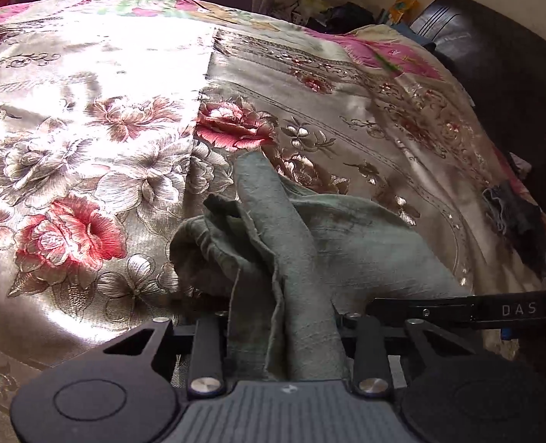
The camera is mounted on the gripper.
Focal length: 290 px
What's the straight distance from the floral bedspread @ x=95, y=140 over to the spot at pixel x=214, y=58?
=> ~28.1 cm
The spot at pixel x=458, y=89 from the spot at pixel x=408, y=275, distance?
=> ~88.1 cm
If I drew a straight line from the spot at pixel x=134, y=263 to the spot at pixel x=494, y=414, how long would it be?
=> ~17.5 cm
Tell which is farther away: the spot at pixel x=408, y=275 or the floral bedspread @ x=95, y=140.
=> The floral bedspread @ x=95, y=140
